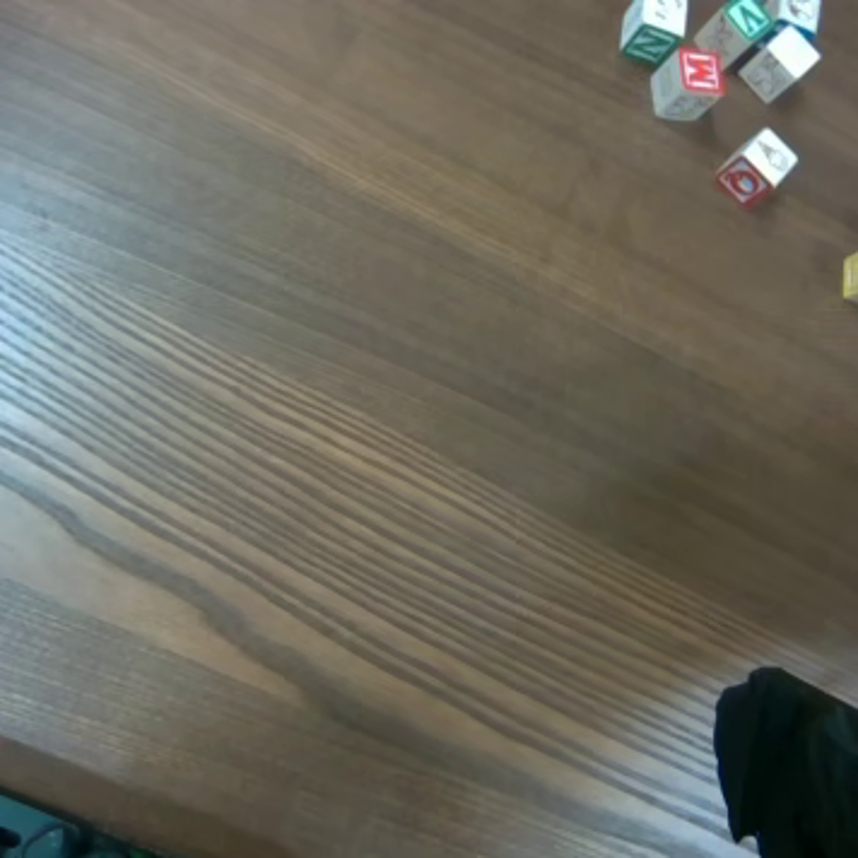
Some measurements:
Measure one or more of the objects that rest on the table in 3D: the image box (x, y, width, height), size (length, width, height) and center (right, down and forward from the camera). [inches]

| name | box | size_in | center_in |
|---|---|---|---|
| white letter cube | [651, 48, 74, 73] | [1.3, 1.3, 1.1] | [6.4, -8.6, 20.2] |
| white letter cube | [716, 128, 82, 79] | [1.3, 1.2, 1.1] | [8.1, -6.5, 20.3] |

